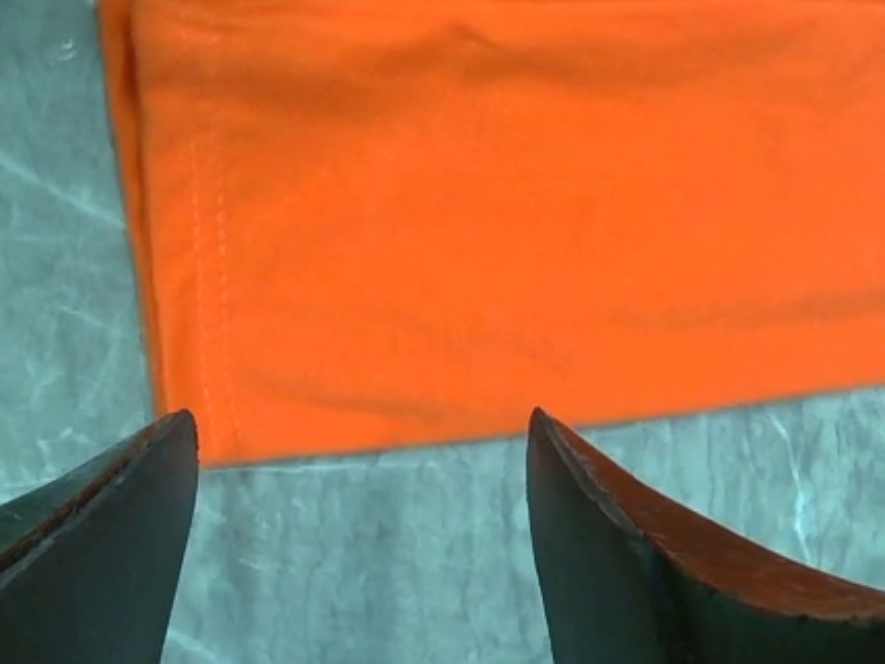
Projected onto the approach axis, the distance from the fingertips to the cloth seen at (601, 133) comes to 9.5 centimetres.
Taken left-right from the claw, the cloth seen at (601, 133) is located 6.1 centimetres right.
